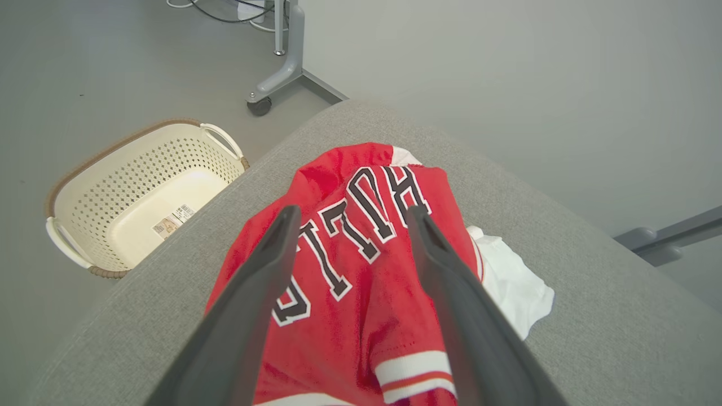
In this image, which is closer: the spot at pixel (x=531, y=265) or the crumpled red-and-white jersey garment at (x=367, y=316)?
the crumpled red-and-white jersey garment at (x=367, y=316)
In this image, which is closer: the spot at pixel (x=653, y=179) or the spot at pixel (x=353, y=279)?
the spot at pixel (x=353, y=279)
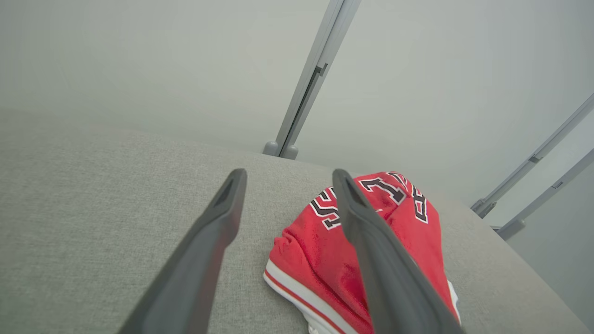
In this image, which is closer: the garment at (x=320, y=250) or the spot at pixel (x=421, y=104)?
the garment at (x=320, y=250)
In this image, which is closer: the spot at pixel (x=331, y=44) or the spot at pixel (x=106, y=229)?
the spot at pixel (x=106, y=229)
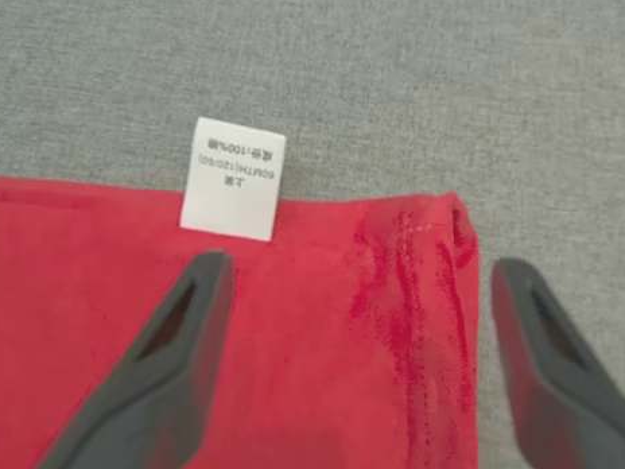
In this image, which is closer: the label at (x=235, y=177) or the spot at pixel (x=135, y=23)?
the label at (x=235, y=177)
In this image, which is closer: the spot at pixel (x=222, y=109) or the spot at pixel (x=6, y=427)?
the spot at pixel (x=6, y=427)
